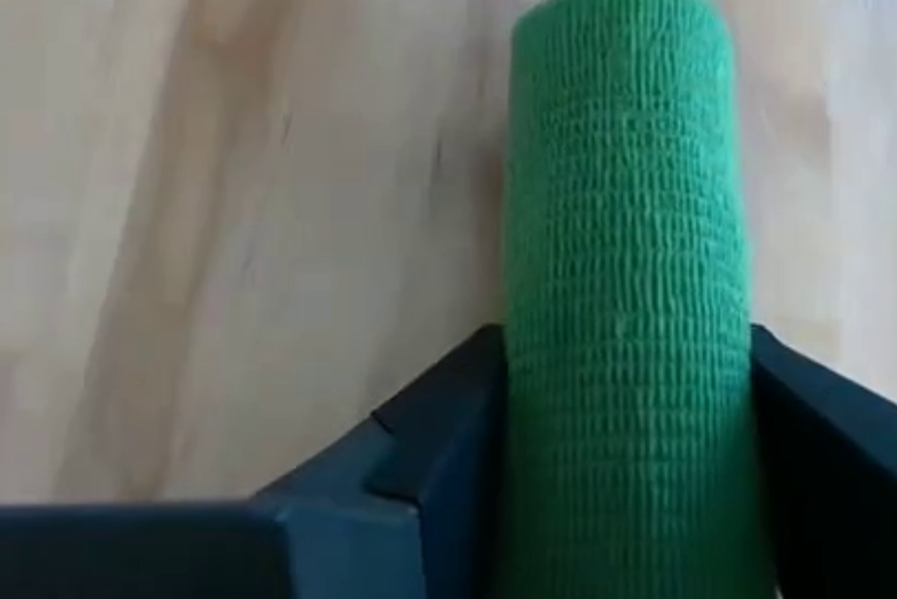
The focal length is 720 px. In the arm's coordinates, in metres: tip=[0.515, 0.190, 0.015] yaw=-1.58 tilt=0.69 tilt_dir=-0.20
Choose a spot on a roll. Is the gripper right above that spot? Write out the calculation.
Roll: at (626, 253)
Spot straight below the gripper: (625, 353)
Error right in the picture ~ -0.005 m
Error up in the picture ~ 0.009 m
Picture right, in the arm's axes = (cos(yaw), sin(yaw)) = (cos(-1.58), sin(-1.58)) = (-0.009, -1.000)
Picture up, in the arm's axes = (-sin(yaw), cos(yaw)) = (1.000, -0.009)
Move = error right * picture right + error up * picture up = -0.005 * (-0.009, -1.000) + 0.009 * (1.000, -0.009) = (0.009, 0.005) m
Goal = tip + move = (0.515, 0.190) + (0.009, 0.005) = (0.524, 0.195) m
Length of the move = sqrt(0.009**2 + 0.005**2) = 0.010 m
Lined up (within 0.02 m)? 0.010 < 0.02, so yes
